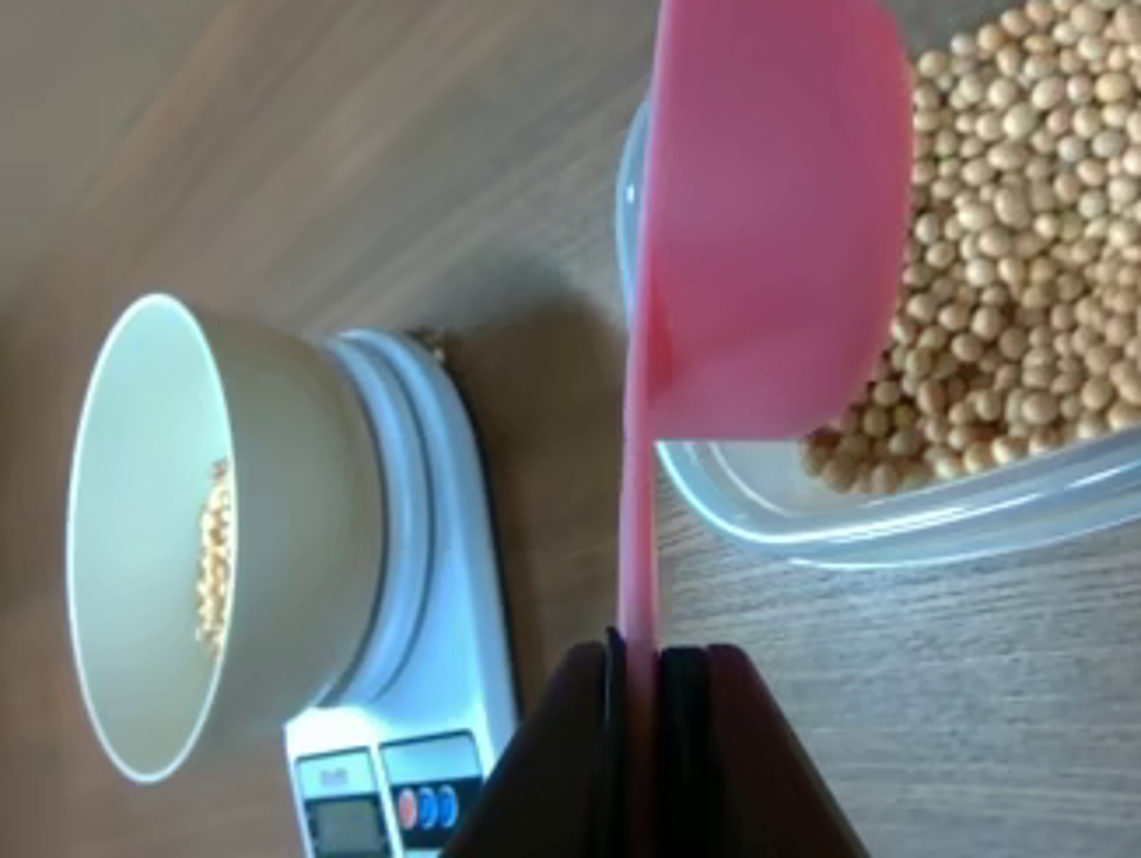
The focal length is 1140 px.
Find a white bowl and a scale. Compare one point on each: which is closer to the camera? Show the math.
White bowl: pixel (232, 369), depth ≈ 36.0 cm
Scale: pixel (397, 744), depth ≈ 41.0 cm
Compare the depths: 36.0 < 41.0
Closer: white bowl
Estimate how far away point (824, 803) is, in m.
0.067
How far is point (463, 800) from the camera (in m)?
0.380
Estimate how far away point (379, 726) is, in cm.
41.8
